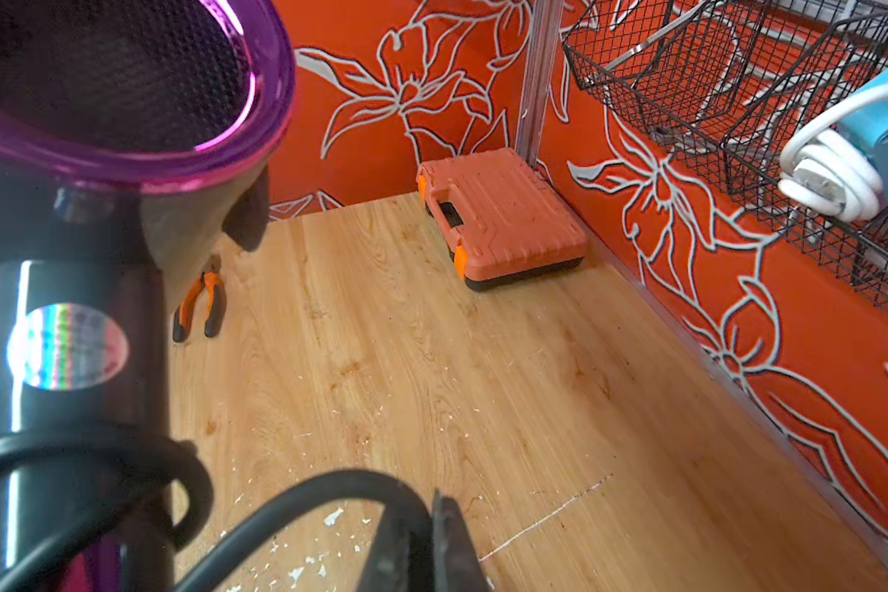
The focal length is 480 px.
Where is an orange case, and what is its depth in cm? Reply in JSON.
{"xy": [510, 229], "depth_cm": 71.1}
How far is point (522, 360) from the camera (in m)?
0.613
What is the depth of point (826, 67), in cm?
40.7
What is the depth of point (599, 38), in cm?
71.6
